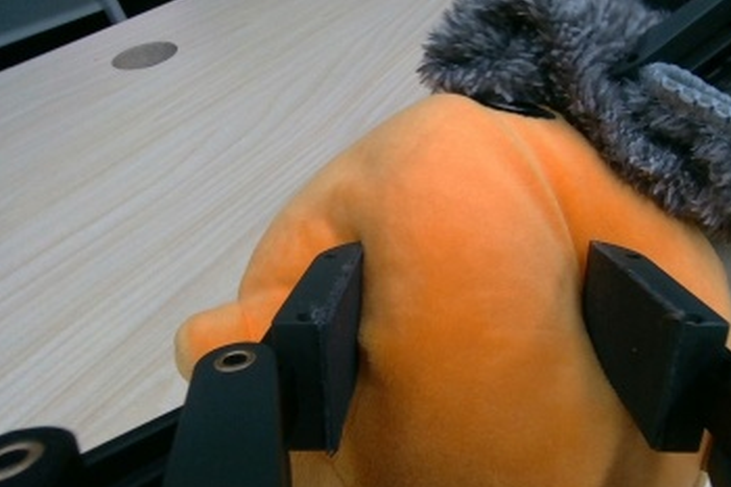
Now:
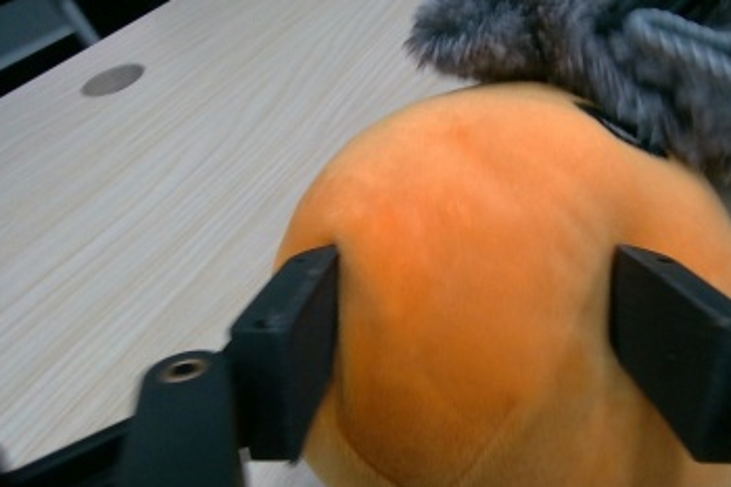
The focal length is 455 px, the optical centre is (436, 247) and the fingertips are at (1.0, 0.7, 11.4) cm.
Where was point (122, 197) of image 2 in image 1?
[143, 172]
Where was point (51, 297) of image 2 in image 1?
[58, 267]
